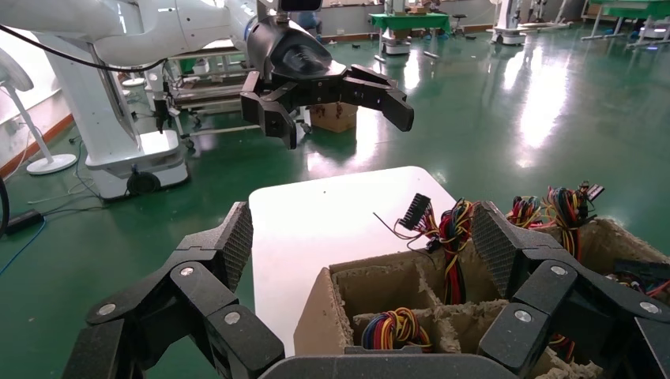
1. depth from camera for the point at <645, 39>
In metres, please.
Roughly 5.95 m.
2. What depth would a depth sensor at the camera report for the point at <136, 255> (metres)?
That's 1.81 m.
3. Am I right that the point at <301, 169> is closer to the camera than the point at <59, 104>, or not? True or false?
true
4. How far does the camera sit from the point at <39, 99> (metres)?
Around 3.02 m.
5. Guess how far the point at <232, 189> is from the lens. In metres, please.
About 2.35 m from the camera.
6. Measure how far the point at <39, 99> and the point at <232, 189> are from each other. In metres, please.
That's roughly 2.18 m.
